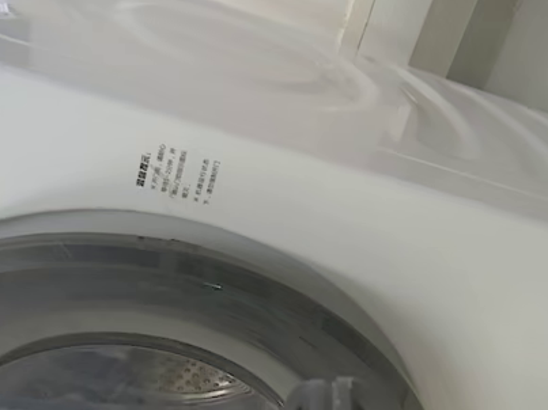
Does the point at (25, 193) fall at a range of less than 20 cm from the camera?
no
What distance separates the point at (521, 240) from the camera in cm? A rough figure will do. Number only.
42
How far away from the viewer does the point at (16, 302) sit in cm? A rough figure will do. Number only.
40
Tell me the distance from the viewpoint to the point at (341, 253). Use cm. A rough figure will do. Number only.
42
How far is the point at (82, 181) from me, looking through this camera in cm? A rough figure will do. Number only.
41
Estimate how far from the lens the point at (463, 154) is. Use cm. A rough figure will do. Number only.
51
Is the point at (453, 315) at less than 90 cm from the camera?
yes
